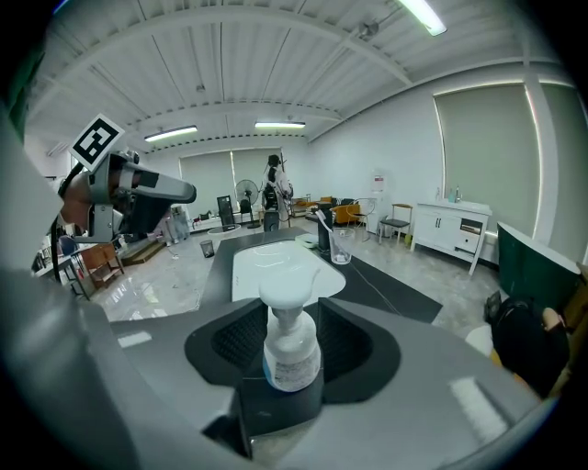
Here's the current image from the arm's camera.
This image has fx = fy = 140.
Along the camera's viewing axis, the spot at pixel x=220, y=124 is 2.6 m out.
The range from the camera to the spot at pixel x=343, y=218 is 3.0 m.
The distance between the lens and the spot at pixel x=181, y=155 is 3.2 m.
